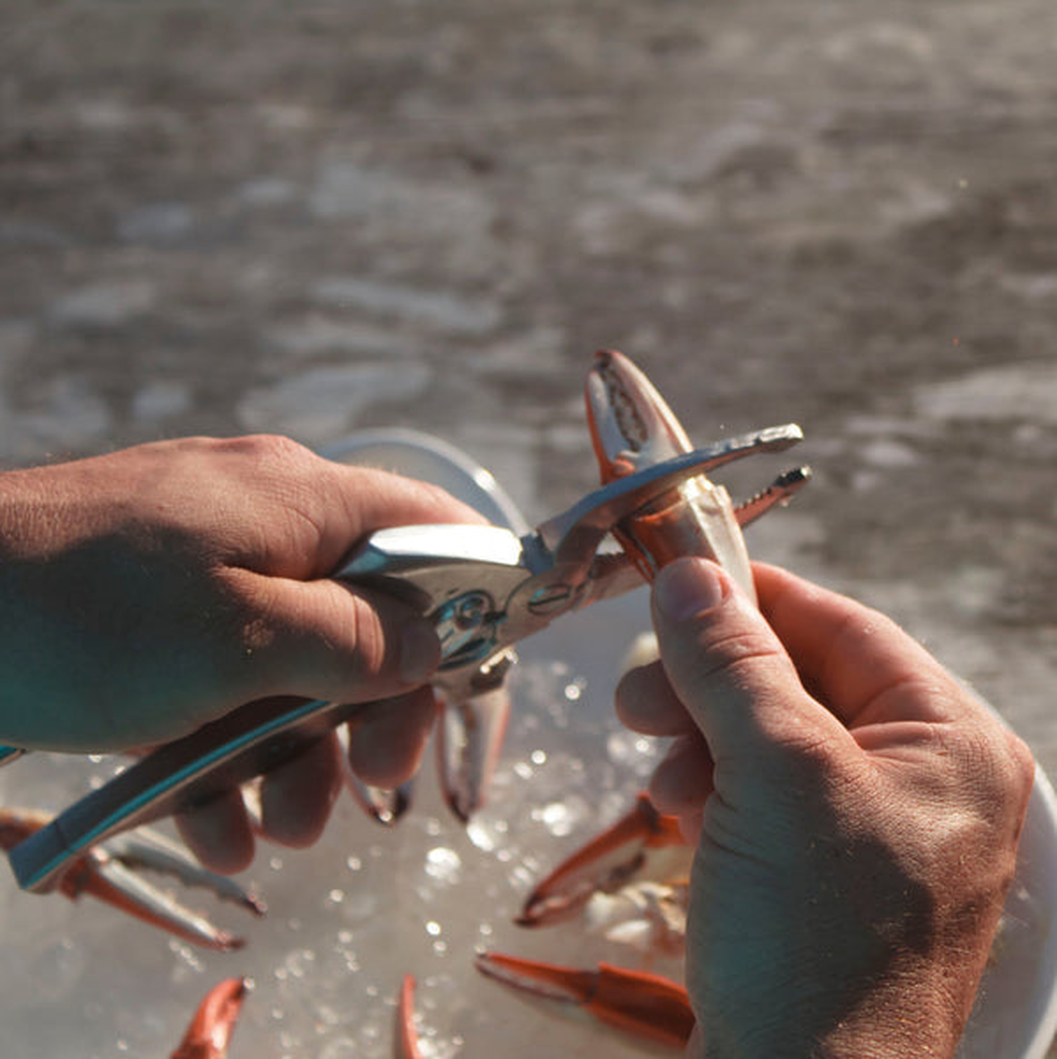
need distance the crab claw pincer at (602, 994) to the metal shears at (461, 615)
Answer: 100mm
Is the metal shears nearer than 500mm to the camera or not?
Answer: Yes
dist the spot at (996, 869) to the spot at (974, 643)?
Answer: 184mm
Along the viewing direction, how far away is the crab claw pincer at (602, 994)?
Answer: 403mm
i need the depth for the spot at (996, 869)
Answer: 352mm
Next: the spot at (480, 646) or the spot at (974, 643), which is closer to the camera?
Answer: The spot at (480, 646)
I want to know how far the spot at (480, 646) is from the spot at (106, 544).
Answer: 95mm
